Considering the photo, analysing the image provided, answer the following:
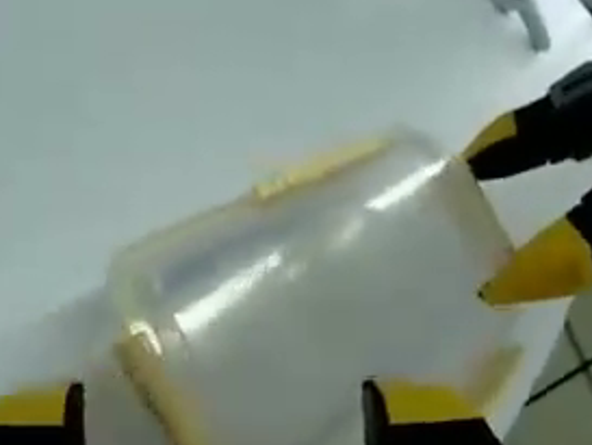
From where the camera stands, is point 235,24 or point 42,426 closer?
point 42,426

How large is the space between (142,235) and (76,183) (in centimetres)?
3.9

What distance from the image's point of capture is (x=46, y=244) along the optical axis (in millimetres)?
177

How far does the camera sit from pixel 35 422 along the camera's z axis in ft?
0.257

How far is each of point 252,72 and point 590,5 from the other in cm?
332.8

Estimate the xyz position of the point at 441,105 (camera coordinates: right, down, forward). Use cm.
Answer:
(13.1, -10.0, 38.5)

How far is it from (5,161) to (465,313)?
0.705 feet

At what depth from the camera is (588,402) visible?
1802 millimetres

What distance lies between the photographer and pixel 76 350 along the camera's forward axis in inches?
6.59

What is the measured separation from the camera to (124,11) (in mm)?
248

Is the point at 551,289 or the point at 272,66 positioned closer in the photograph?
the point at 551,289

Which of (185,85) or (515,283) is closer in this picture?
(515,283)

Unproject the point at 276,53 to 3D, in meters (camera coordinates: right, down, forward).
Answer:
(-0.012, -0.115, 0.300)

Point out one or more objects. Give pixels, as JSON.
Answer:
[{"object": "yellow latch", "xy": [185, 435]}, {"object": "clear plastic food container", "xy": [315, 300]}]

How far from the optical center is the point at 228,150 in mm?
247

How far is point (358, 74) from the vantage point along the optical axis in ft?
1.115

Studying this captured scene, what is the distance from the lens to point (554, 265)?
6.13 inches
